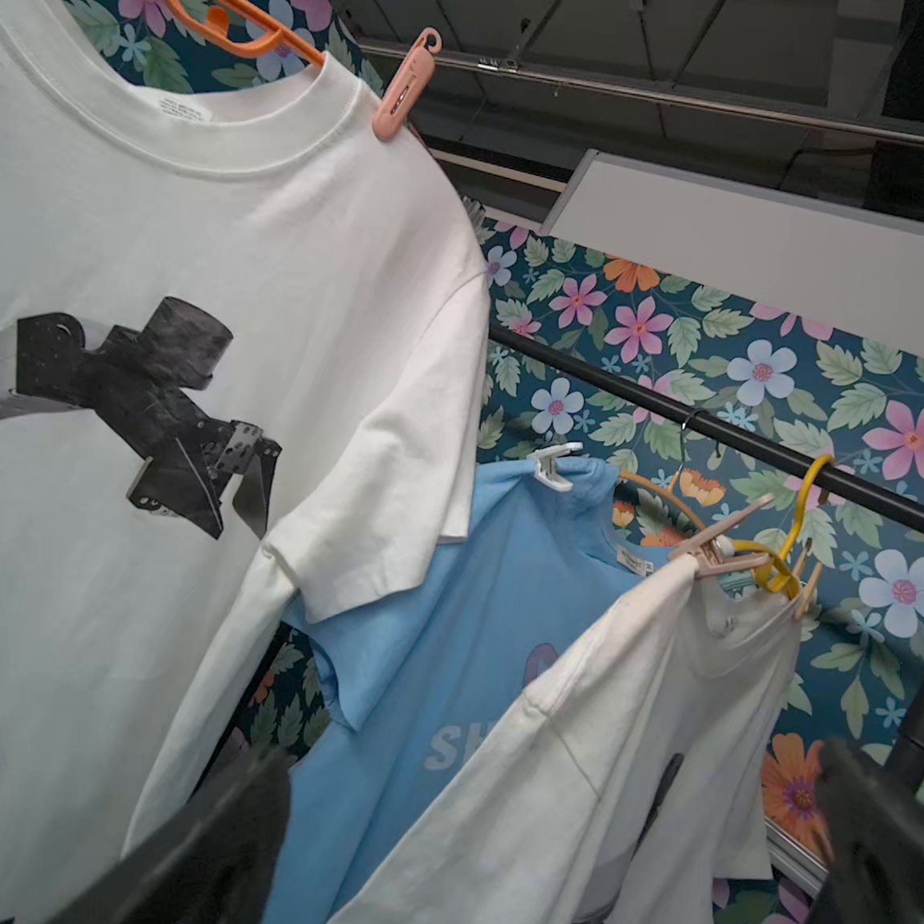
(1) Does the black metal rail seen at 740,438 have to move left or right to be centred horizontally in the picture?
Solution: left
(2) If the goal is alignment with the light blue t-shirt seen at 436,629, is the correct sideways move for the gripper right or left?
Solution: left
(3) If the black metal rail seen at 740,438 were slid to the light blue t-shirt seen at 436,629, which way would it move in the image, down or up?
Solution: down
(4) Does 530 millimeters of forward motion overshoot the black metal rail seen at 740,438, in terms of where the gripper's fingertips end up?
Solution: yes
